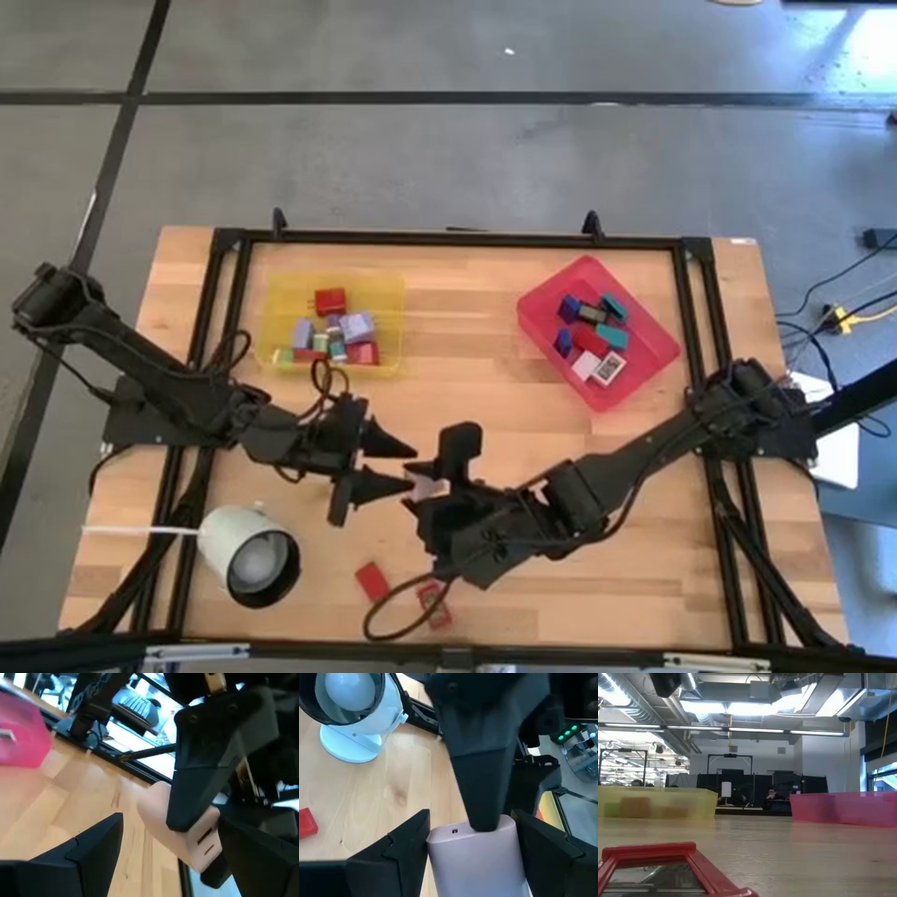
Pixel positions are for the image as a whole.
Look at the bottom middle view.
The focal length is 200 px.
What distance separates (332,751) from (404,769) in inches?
5.07

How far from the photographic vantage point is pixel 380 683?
9.49 inches

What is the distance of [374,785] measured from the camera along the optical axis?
36.1 cm

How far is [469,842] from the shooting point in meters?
0.085

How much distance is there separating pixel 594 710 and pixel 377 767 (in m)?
0.340

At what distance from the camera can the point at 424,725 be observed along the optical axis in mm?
494

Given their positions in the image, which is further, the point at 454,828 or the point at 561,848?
the point at 454,828

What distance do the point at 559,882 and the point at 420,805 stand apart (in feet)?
1.102

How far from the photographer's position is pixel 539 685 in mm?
92

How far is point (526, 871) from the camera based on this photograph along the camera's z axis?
0.089 metres

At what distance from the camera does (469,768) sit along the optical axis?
0.310 ft

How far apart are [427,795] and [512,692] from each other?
13.13 inches

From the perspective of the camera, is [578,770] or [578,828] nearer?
[578,828]

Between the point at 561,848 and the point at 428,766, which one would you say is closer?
the point at 561,848

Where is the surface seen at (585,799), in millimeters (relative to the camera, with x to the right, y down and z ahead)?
(1959, 200, 2814)

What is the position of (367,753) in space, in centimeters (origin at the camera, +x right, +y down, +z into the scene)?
(-14.8, -5.8, 37.4)

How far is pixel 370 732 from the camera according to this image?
0.317 meters
